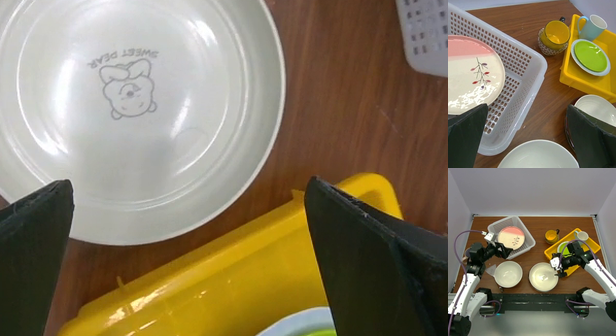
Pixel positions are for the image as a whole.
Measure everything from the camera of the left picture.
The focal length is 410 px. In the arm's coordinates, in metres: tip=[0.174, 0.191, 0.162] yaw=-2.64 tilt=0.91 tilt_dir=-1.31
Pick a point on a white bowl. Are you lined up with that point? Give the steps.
White bowl: at (116, 71)
Where the gripper would land, going straight down: (135, 166)
Offset right in the image ≈ -0.012 m
Offset up in the image ≈ 0.061 m
Image right, in the arm's axes = (cos(yaw), sin(yaw)) = (cos(-2.64), sin(-2.64)) = (-0.877, -0.481)
Image up, in the arm's axes = (-sin(yaw), cos(yaw)) = (0.481, -0.877)
Move = offset right * image right + offset up * image up = -0.012 * (-0.877, -0.481) + 0.061 * (0.481, -0.877) = (0.040, -0.048) m
Goal = tip + move = (0.174, 0.191) + (0.040, -0.048) = (0.214, 0.143) m
Distance to move = sqrt(0.040^2 + (-0.048)^2) = 0.062 m
Lined up (within 0.02 m)? 0.062 >= 0.02, so no
